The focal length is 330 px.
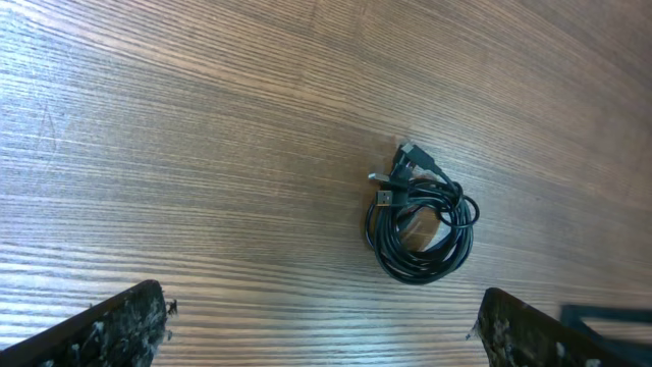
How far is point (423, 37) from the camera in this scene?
277 mm

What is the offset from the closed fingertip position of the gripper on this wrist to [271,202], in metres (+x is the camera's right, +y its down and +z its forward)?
(-0.041, -0.020, 0.155)

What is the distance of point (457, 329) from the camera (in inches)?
13.98

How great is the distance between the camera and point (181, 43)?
0.686ft

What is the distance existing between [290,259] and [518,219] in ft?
0.854

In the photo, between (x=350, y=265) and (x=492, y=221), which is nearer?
(x=350, y=265)

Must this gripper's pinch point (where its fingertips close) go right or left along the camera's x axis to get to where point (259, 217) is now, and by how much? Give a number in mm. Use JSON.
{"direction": "left", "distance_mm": 50}

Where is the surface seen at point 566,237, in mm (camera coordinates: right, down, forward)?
(297, 65, 404)

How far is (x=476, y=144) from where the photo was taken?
32.0 centimetres

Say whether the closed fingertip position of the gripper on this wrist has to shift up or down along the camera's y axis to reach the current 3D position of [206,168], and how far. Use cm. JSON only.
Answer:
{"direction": "up", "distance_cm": 4.5}

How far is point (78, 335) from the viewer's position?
2.49 inches

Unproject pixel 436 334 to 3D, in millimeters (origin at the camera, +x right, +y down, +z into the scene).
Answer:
(115, 157, 343)

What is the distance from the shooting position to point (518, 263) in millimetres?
375

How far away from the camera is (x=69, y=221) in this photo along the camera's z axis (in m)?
0.202

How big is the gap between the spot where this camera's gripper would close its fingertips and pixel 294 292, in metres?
0.185

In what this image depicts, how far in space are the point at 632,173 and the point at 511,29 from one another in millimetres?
293

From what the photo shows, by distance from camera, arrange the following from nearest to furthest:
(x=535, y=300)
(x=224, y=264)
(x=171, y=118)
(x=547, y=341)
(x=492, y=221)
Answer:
(x=547, y=341) → (x=171, y=118) → (x=224, y=264) → (x=492, y=221) → (x=535, y=300)

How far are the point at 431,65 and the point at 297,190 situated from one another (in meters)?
0.158

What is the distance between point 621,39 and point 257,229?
462 millimetres

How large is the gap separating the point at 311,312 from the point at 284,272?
0.046 meters

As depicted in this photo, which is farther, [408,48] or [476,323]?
[476,323]

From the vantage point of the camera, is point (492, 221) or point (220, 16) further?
point (492, 221)

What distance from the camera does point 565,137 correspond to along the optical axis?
1.218ft

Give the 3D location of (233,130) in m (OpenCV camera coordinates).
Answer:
(-0.065, -0.037, 0.231)

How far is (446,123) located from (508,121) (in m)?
0.081

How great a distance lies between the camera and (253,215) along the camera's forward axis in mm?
246

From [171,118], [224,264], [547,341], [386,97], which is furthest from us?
[386,97]
